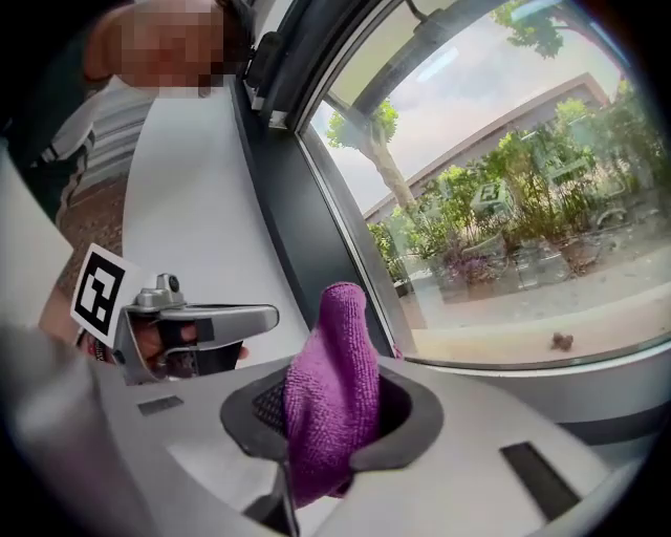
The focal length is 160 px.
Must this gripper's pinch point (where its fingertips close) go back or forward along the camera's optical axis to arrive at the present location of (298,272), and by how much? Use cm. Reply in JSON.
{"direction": "forward", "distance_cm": 12.2}

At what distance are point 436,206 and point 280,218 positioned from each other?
23.5cm

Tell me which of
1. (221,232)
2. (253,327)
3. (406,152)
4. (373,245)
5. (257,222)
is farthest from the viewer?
(373,245)

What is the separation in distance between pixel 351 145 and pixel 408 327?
1.183 ft

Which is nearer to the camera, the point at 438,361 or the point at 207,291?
the point at 207,291

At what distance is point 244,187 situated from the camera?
25.4 centimetres

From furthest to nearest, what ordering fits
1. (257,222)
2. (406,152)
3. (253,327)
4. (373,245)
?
(373,245) → (257,222) → (406,152) → (253,327)

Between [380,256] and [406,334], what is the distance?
162 mm

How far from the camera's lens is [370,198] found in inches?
10.47

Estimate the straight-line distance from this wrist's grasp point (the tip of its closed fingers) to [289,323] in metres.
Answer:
0.158

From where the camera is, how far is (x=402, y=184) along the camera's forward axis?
0.719 feet

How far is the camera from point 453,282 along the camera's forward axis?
20.5cm

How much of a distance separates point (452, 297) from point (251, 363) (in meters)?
0.319

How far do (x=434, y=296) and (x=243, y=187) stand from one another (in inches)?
15.38

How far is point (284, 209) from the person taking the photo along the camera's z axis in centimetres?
24.1

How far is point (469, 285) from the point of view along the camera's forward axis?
0.616 feet

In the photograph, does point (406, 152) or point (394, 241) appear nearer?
point (406, 152)

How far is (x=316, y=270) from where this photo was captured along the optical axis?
0.245 meters

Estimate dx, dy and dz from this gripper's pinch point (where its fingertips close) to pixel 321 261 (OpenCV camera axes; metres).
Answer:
(-0.017, -0.073, 0.147)

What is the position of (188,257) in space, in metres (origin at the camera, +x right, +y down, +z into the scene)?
(-0.225, -0.025, 0.189)

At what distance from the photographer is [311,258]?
0.805 feet

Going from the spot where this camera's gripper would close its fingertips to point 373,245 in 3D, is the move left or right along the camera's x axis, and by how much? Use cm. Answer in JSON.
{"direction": "right", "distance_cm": 7.9}

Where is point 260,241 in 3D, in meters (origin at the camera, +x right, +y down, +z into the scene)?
(-0.129, -0.055, 0.252)

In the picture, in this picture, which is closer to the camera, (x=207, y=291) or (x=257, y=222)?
(x=207, y=291)

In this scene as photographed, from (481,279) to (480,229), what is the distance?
69 millimetres

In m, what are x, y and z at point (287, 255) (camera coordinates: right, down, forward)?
(-0.071, -0.027, 0.226)

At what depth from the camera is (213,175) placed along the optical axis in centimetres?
22.7
